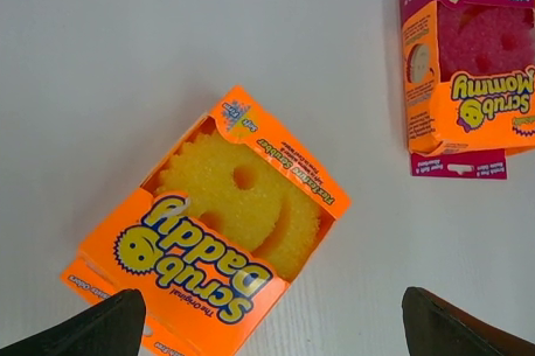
Find the left/right offset of the yellow sponge at <243, 200> relative to the tips of the gripper. Measure in centimeters. Leave out the unit. Use signs: + is right. -> -1.7
Am I, at my fingertips, closer than 17 centimetres to the smiley-faced orange pack at <228, 218>? -> Yes
